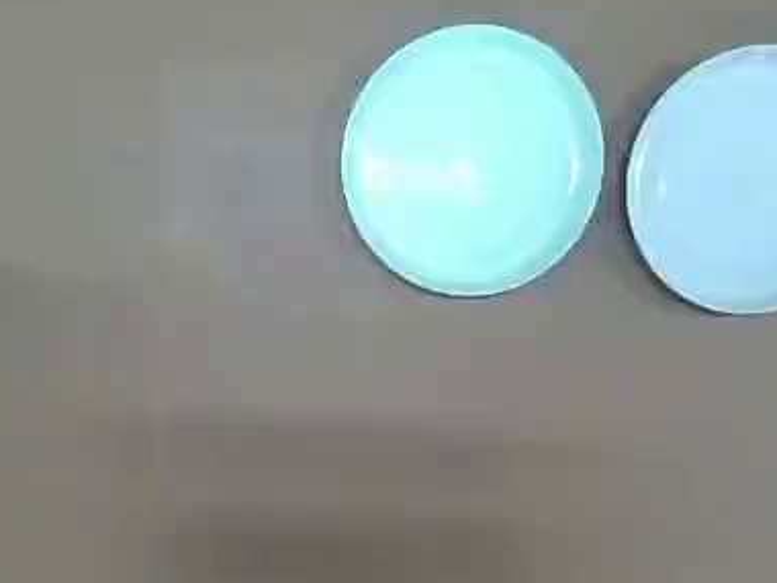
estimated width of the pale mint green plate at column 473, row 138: 186 millimetres.
